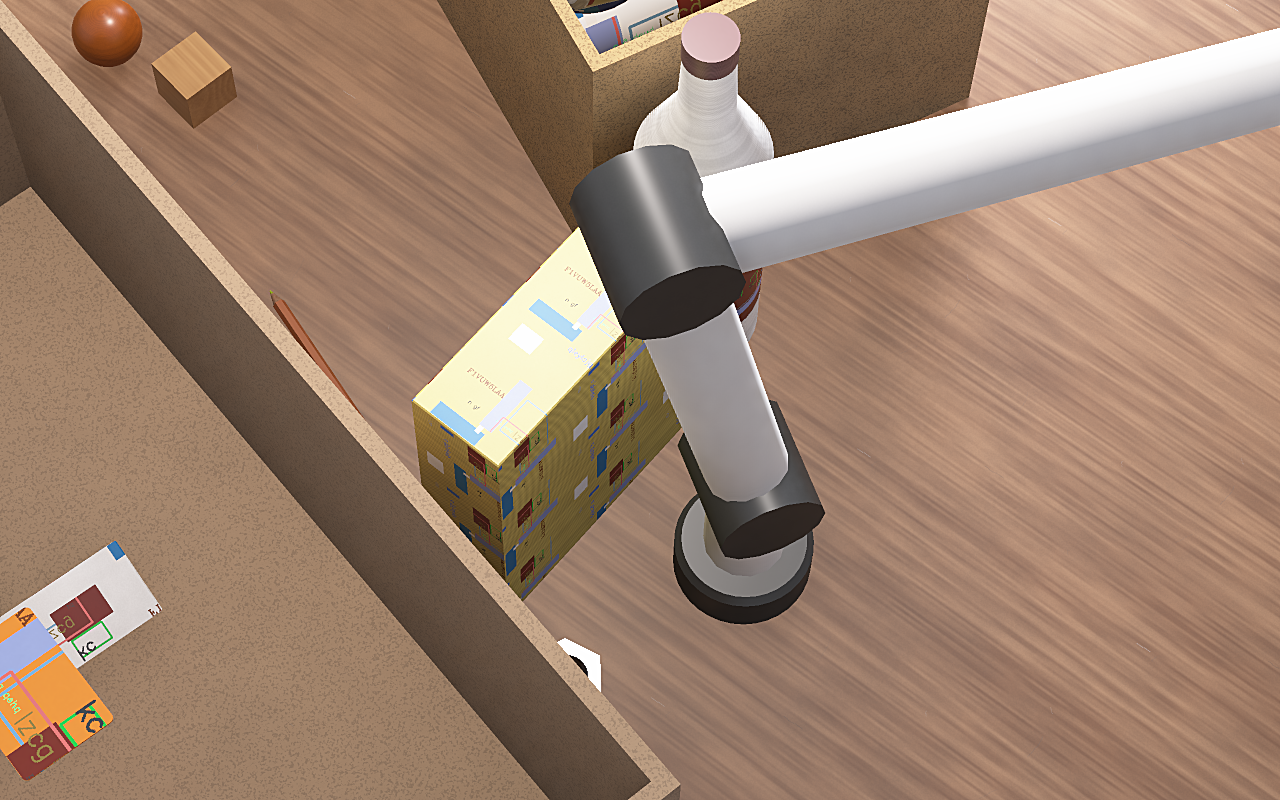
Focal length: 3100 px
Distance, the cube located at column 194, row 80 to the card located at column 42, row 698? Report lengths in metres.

0.45 m.

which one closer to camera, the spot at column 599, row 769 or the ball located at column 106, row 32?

The spot at column 599, row 769.

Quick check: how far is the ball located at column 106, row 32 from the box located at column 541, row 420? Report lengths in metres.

0.46 m.

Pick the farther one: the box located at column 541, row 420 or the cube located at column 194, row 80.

The cube.

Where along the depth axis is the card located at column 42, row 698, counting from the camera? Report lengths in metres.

1.57 m.

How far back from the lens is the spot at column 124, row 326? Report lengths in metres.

1.83 m.

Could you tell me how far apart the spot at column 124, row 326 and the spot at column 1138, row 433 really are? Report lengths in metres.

0.60 m.

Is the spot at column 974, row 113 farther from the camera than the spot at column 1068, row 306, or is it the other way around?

The spot at column 1068, row 306.

